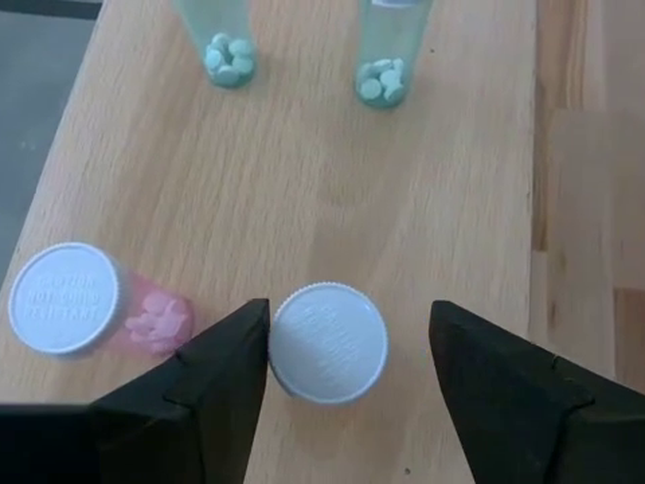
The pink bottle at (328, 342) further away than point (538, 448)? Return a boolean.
true
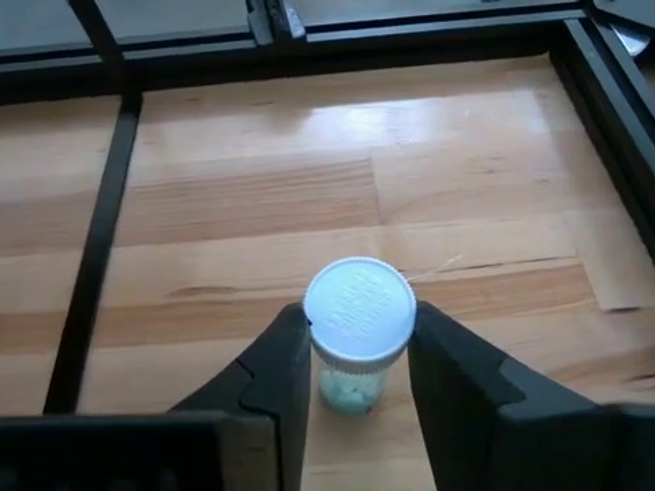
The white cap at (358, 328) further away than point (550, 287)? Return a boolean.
false
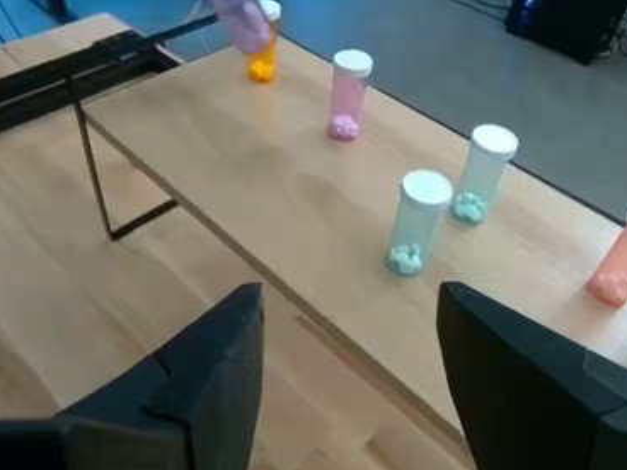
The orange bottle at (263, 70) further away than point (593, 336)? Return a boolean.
true
